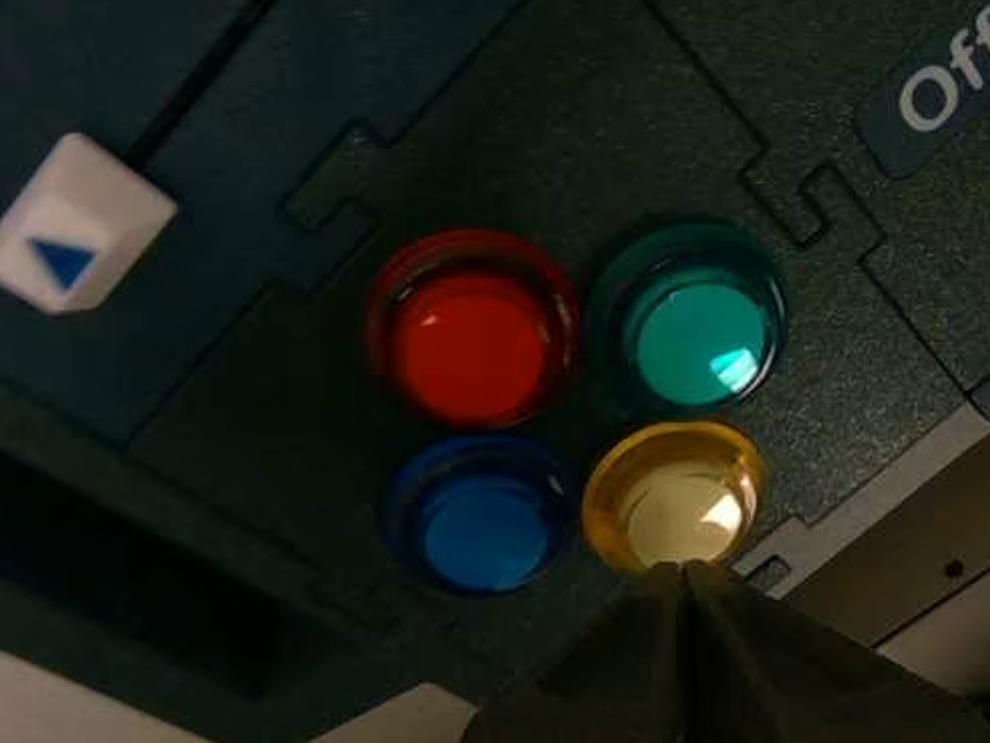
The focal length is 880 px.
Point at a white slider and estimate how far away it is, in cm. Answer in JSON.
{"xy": [79, 224], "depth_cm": 10.0}
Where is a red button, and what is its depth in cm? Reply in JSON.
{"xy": [471, 331], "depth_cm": 12.2}
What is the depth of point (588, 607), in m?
0.16
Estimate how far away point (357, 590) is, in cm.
15.1
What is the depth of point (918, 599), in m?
0.41
